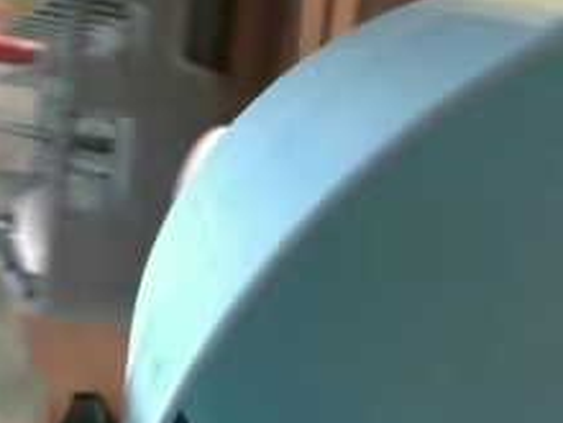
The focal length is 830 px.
I'd like the distance from the camera to the surface at <70, 103>.
Answer:
In camera coordinates, the surface at <70, 103> has a depth of 48.8 cm.
Let me check the distance from the surface at <106, 91> to the surface at <154, 80>.
Answer:
Between the surface at <106, 91> and the surface at <154, 80>, the distance is 3.1 cm.
How far is it from the surface at <70, 103> over to the surface at <162, 139>?
Answer:
The surface at <70, 103> and the surface at <162, 139> sit about 6.2 cm from each other.
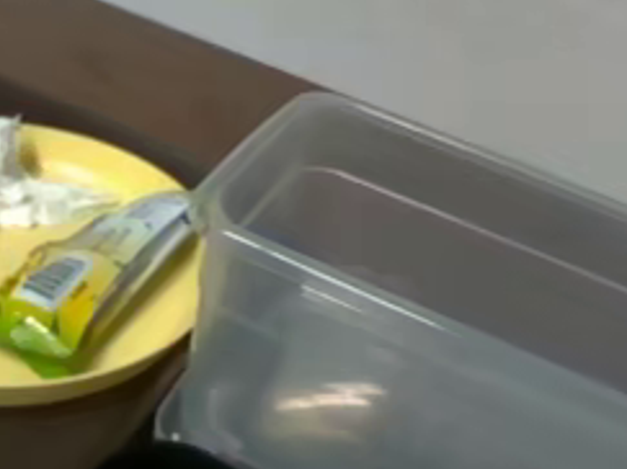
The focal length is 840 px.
I'd like the distance from the camera to the surface at <501, 310>.
Answer:
In camera coordinates, the surface at <501, 310> has a depth of 37.3 cm.
Let me check the distance from the surface at <522, 161> to the surface at <537, 341>.
Answer:
Between the surface at <522, 161> and the surface at <537, 341>, the distance is 26.1 cm.
How far is it from the surface at <326, 240> over to the surface at <349, 256>?
Answer:
The surface at <326, 240> and the surface at <349, 256> sit about 1.3 cm from each other.
